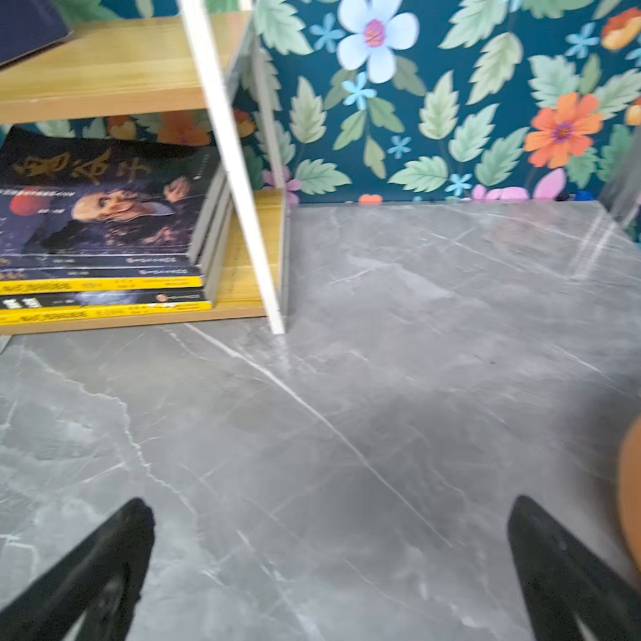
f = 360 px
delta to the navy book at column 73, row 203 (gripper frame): left: 22.3 cm; up: 2.2 cm; forward: 27.0 cm
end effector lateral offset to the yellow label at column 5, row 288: left: 27.3 cm
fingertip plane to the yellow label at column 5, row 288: 22.5 cm
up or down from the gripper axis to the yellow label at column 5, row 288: down
